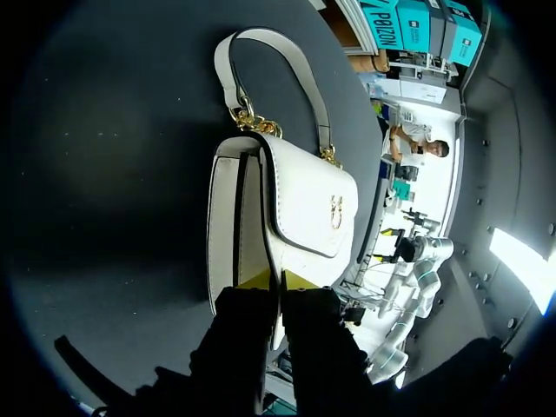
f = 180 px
By my estimate, the spot at (417, 114) is 3.520 meters from the camera.
From the lens, the handbag @ (295, 204) is about 0.104 meters away.
Seen from the camera, the curved handle @ (300, 65) lies at a depth of 0.149 meters.
In camera coordinates, the spot at (322, 144) has a depth of 0.230 meters.
Along the camera's viewing axis, the spot at (187, 121) is 0.092 meters out.
Comparing the spot at (279, 226) with the spot at (354, 249), the object at greater depth is the spot at (354, 249).
In camera coordinates, the spot at (233, 87) has a depth of 0.100 meters.
